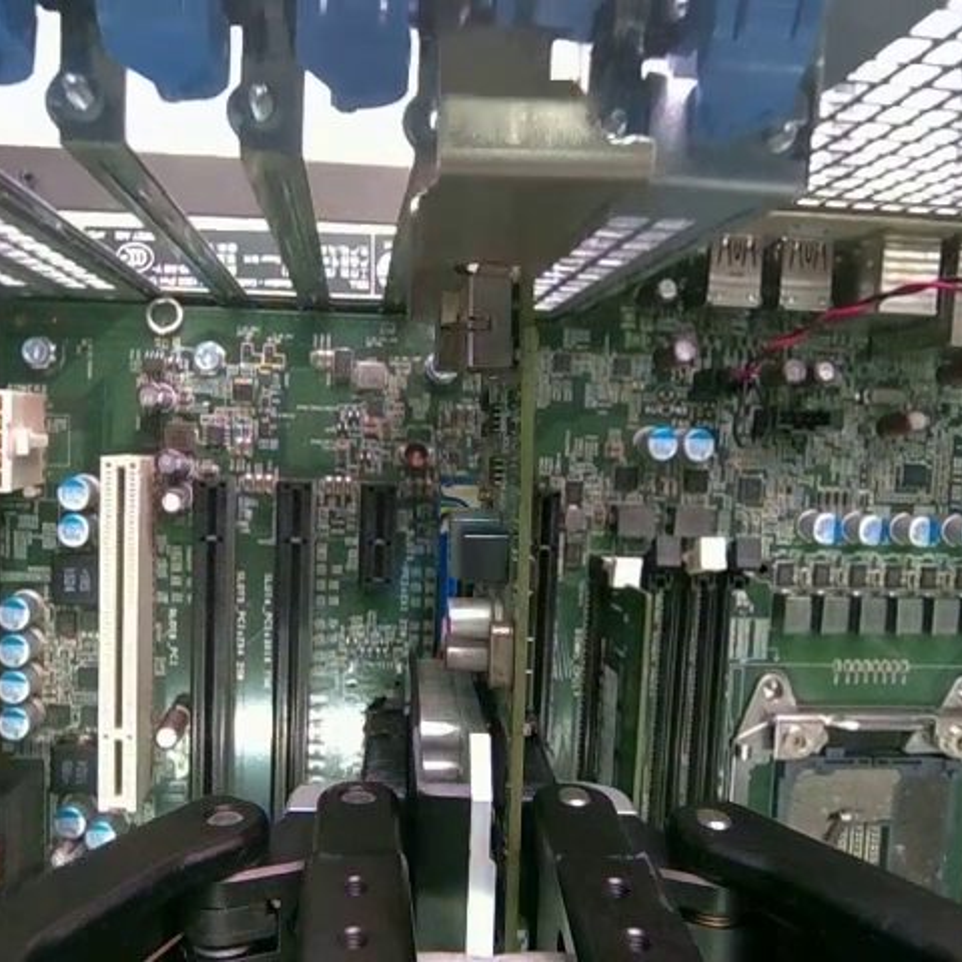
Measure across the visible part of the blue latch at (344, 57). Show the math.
Physical size ~ 1.1 cm
Edges: (299, 57), (409, 57)
Size in pixels = 409 - 299 = 110 px
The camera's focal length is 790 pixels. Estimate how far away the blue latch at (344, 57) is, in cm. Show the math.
Depth = focal length * physical size / size in pixels = 790 * 1.1 / 110 = 7.9 cm
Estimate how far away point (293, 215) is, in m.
0.119
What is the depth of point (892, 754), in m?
0.215
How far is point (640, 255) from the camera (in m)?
0.129
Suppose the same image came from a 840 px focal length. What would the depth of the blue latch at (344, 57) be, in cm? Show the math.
Depth = focal length * physical size / size in pixels = 840 * 1.1 / 110 = 8.4 cm
